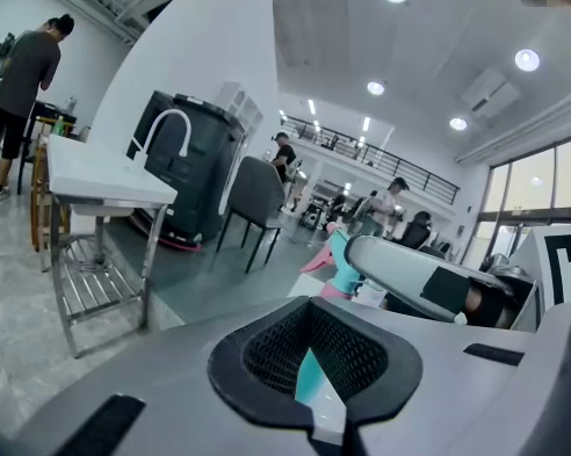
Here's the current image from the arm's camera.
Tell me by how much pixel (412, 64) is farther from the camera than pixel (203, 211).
Roughly 5.3 feet farther from the camera.
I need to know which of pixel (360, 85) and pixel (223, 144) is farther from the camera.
I think pixel (360, 85).
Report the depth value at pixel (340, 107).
I'd say 17.6 feet.
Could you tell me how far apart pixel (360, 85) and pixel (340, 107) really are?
Looks like 3.6 feet.
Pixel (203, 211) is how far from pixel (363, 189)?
Roughly 17.7 feet in a straight line.
